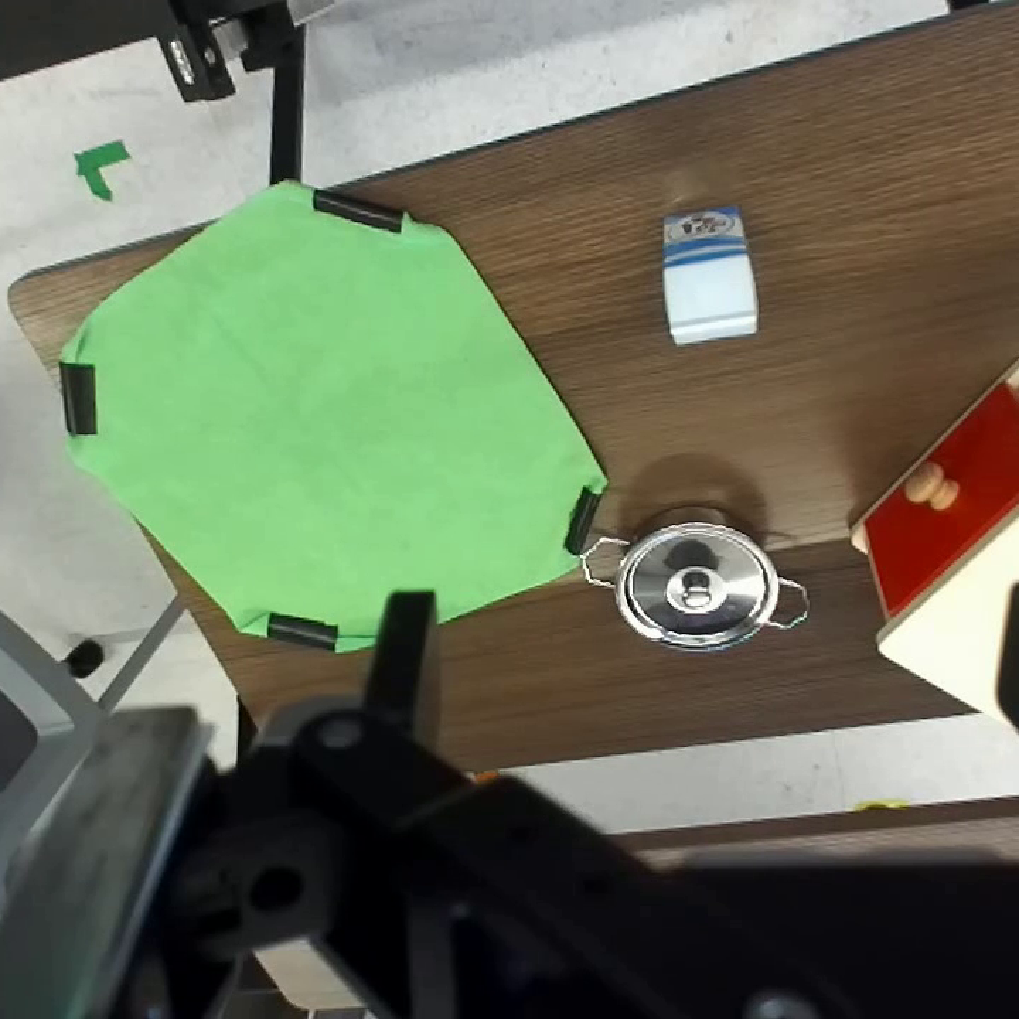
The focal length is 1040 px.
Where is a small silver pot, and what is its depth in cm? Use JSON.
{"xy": [599, 563], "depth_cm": 68.5}
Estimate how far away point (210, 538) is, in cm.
70.6
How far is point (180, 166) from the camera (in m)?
1.26
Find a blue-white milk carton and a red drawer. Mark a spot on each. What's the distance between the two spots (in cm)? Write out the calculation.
Blue-white milk carton: at (708, 275), depth ≈ 48.6 cm
Red drawer: at (967, 496), depth ≈ 54.4 cm
Offset in the image plane ≈ 17.7 cm
Depth offset = 54.4 − 48.6 = 5.8 cm
Distance = √(offset in the image plane² + depth offset²) = √(17.7² + 5.8²) = 18.6 cm
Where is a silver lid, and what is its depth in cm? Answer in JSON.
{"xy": [699, 585], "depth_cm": 66.6}
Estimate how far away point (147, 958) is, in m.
0.08
